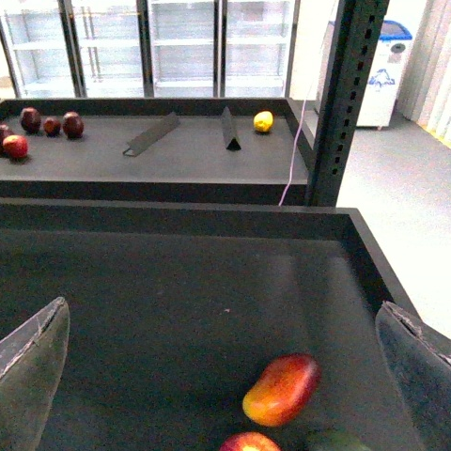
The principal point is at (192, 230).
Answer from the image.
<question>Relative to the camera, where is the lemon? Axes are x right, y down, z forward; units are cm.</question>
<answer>(25.0, -38.6, 130.8)</answer>
